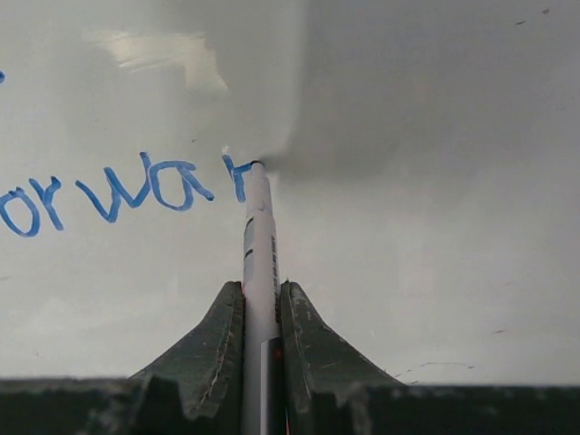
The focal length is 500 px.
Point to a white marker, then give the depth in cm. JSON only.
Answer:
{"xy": [259, 245], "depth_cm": 14.1}

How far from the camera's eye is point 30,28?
0.15 meters

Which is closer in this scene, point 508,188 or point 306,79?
point 306,79

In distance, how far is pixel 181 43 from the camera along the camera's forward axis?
152 millimetres

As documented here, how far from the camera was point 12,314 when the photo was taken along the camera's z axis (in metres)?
0.24

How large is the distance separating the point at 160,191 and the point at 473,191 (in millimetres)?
119

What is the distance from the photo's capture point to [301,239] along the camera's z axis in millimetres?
208

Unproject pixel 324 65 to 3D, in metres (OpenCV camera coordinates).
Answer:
(0.010, -0.047, 0.157)

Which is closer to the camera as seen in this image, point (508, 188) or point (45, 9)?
point (45, 9)

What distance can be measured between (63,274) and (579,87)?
8.38 inches

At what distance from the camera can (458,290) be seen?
233mm

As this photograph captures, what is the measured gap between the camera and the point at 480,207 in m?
0.20

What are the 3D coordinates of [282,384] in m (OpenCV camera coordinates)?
(-0.002, 0.034, 0.101)

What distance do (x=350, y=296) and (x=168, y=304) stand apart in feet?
0.28

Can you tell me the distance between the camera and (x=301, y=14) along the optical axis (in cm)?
14.7

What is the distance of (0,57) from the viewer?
0.499 ft

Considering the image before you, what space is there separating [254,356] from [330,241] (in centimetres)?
10.8

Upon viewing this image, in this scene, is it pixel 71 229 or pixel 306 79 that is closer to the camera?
pixel 306 79
